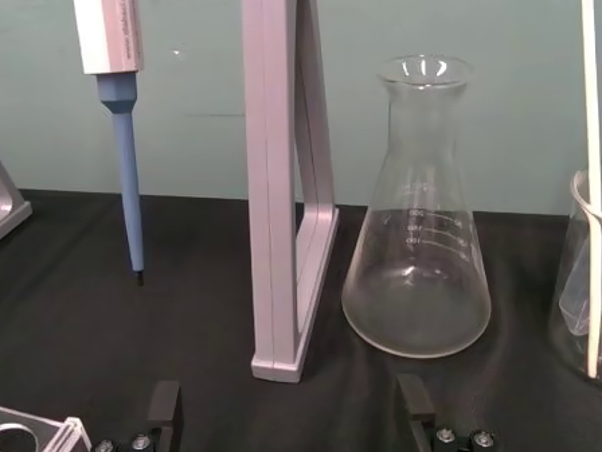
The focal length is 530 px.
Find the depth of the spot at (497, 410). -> 26.7 cm.
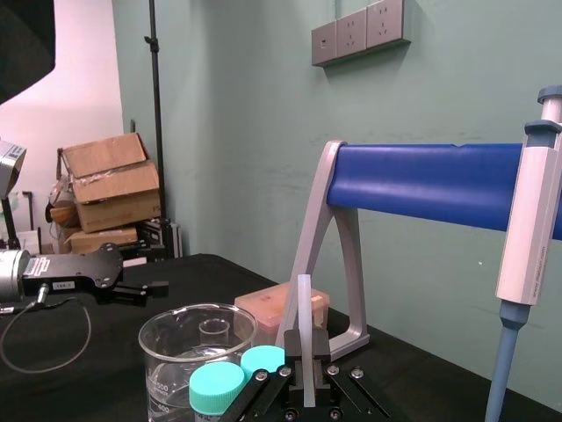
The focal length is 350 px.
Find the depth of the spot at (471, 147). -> 28.2 cm.
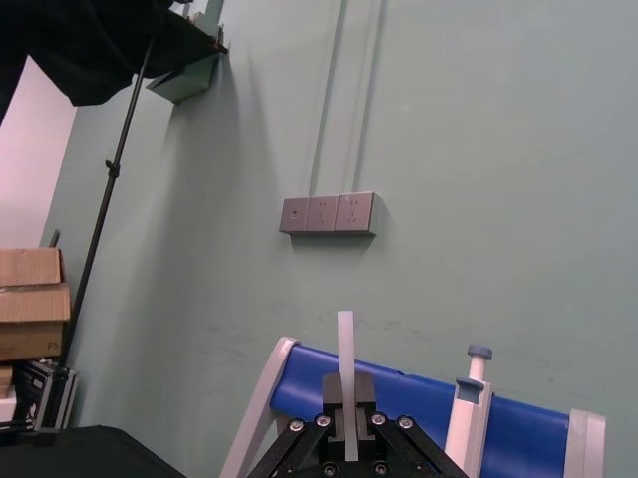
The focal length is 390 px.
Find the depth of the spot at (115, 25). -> 116.8 cm.
